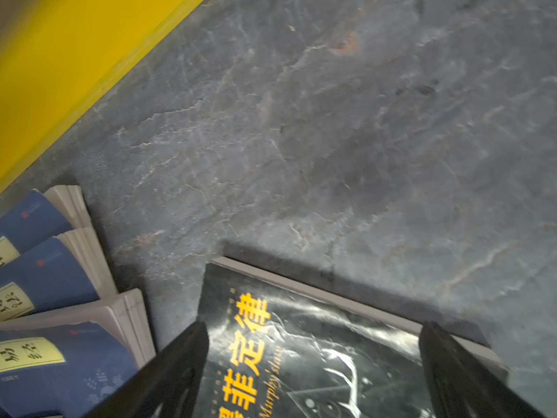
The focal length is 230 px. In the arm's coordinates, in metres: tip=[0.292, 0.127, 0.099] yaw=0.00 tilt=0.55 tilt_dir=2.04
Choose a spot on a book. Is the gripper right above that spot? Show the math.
Book: at (308, 354)
Where the gripper would land: (340, 273)
Offset right in the image ≈ -0.022 m
Offset up in the image ≈ -0.052 m
Image right, in the arm's axes = (cos(yaw), sin(yaw)) = (cos(0.00), sin(0.00)) = (1.000, 0.000)
Image up, in the arm's axes = (-sin(yaw), cos(yaw)) = (0.000, 1.000)
Move = offset right * image right + offset up * image up = -0.022 * (1.000, 0.000) + (-0.052) * (0.000, 1.000) = (-0.022, -0.052) m
Target = tip + move = (0.292, 0.127) + (-0.022, -0.052) = (0.270, 0.075) m
Distance to move = sqrt((-0.022)^2 + (-0.052)^2) = 0.056 m
Lined up (within 0.02 m)? 0.056 >= 0.02, so no
